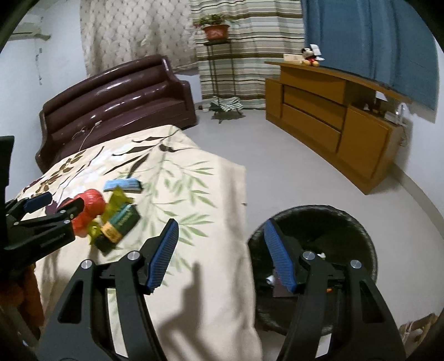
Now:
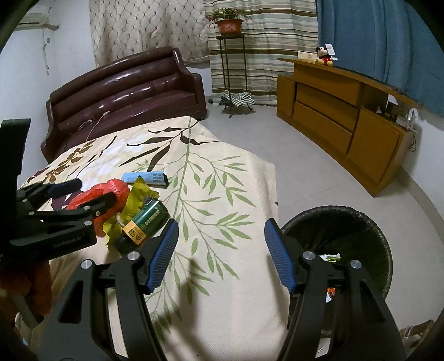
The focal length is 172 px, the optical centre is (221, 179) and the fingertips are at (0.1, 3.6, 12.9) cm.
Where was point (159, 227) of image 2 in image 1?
[132, 227]
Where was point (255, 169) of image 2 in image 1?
[222, 172]
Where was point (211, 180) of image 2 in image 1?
[179, 184]
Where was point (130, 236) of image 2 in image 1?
[107, 235]
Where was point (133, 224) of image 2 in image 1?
[109, 225]
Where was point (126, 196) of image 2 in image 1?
[101, 202]
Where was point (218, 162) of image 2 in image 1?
[188, 167]
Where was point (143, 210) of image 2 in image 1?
[118, 212]
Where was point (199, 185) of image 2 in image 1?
[168, 189]
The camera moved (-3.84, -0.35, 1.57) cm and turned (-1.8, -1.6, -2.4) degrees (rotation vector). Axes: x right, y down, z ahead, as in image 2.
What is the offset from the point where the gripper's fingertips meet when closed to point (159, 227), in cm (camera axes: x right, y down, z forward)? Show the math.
In image 1: (132, 227)
Lens distortion: too large to triangulate
Estimated depth: about 17.1 cm
Right of the camera: about -6.7 cm
Down from the camera: about 5.2 cm
Offset = (right, down, depth) - fingertips = (-6.7, 5.2, 17.1) - (0.1, 3.6, 12.9) = (-6.8, 1.6, 4.2) cm
Would the fingertips close on that exact spot? no
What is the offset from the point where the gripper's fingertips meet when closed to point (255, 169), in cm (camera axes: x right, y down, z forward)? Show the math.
In image 1: (222, 172)
Lens distortion: small
Without the rotation = (222, 172) rotated by (1.8, 1.6, 2.4) degrees = (227, 167)
Parallax in x = 227 - 255 = -28 px
Pixels from centre = 227 - 221 = 6 px
Depth = (focal length * move right - pixels from centre * move ahead) / parallax = (172 * (-3.84) - 6 * 1.57) / (-28) = (-660.48 - 9.42) / (-28) = -669.9 / (-28) = 23.9 cm
Right of the camera = (x - centre x) * depth / focal length = (255 - 221) * 23.9 / 172 = 4.7 cm
Down from the camera = (y - centre y) * depth / focal length = (169 - 179) * 23.9 / 172 = -1.4 cm
Offset = (right, down, depth) - fingertips = (4.7, -1.4, 23.9) - (0.1, 3.6, 12.9) = (4.6, -5.0, 11.0) cm
Would the fingertips close on that exact spot? no
